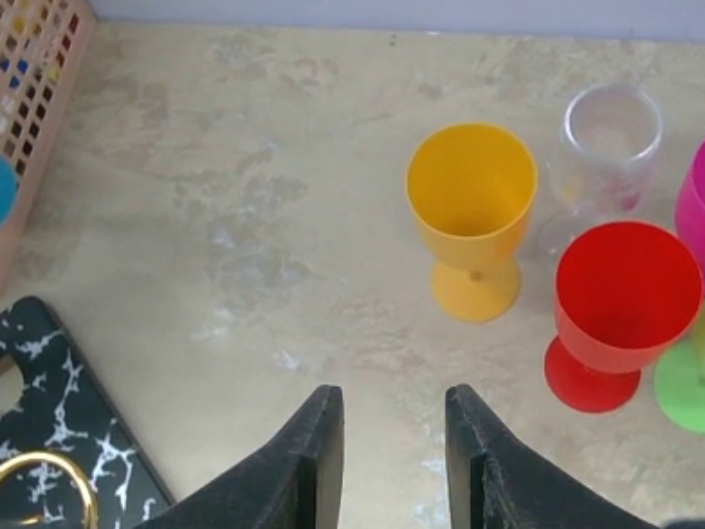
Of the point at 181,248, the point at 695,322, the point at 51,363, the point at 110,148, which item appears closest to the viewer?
the point at 695,322

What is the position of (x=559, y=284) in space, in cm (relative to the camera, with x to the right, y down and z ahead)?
(12.3, 1.2, 41.3)

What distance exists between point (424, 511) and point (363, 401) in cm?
10.0

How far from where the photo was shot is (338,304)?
60.7 centimetres

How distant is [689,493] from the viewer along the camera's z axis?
19.59 inches

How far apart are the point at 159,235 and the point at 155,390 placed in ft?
0.481

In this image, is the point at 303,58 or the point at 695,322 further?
the point at 303,58

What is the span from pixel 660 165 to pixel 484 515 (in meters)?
0.596

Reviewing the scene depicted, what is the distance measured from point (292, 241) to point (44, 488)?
0.287 meters

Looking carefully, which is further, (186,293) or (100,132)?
(100,132)

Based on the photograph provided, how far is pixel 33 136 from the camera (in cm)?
70.1

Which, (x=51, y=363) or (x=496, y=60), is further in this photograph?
(x=496, y=60)

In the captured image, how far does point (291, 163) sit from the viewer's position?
673 mm

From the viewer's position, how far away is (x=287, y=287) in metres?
0.621

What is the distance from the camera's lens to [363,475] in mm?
544

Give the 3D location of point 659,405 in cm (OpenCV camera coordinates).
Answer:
(23.8, 10.9, 52.8)

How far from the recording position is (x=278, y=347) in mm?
599

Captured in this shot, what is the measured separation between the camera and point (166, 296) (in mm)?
637

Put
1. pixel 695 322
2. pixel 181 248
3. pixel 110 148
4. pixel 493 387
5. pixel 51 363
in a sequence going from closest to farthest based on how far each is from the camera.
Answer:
pixel 695 322 < pixel 493 387 < pixel 51 363 < pixel 181 248 < pixel 110 148

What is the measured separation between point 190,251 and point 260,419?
171 millimetres

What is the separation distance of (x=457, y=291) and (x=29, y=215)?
0.414 m

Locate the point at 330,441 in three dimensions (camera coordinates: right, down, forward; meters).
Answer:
(-0.004, 0.029, 0.115)

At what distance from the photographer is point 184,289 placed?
636 mm
